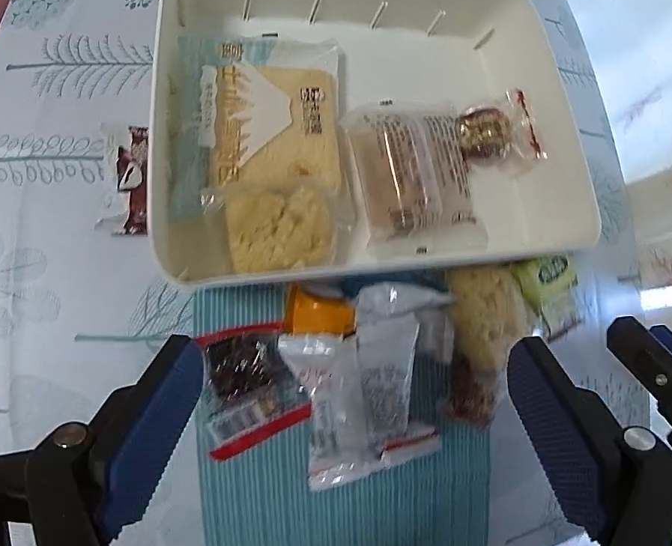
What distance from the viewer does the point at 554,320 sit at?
14.46 inches

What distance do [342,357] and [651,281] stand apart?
368mm

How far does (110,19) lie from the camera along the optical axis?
315 mm

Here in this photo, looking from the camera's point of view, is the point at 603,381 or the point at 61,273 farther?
the point at 603,381

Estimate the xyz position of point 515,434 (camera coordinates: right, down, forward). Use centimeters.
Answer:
(15.2, 14.2, 36.0)

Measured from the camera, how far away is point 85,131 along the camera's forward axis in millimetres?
299

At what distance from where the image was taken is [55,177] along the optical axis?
0.29 meters

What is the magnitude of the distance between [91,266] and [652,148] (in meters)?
0.55

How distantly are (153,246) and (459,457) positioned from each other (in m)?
0.28

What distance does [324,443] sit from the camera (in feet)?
0.91

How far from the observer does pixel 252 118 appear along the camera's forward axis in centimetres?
30.7

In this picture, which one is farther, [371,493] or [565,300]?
[565,300]

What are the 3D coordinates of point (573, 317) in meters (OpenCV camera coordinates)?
(0.214, 0.045, 0.379)

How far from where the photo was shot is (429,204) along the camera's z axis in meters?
0.32

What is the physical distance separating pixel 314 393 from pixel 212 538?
139 mm

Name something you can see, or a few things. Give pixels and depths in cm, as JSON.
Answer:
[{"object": "brown bar", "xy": [406, 171], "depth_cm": 31.7}, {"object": "small red sweet", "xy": [492, 130], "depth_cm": 35.8}, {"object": "table", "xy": [1, 194], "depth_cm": 27.5}, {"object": "white tray", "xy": [548, 74], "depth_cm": 33.5}, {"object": "crumbly biscuit", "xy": [279, 228], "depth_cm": 28.8}, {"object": "big yellow cake", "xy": [271, 119], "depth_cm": 31.2}]

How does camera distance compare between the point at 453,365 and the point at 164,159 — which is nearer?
the point at 164,159

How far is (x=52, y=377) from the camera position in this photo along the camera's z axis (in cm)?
26.9
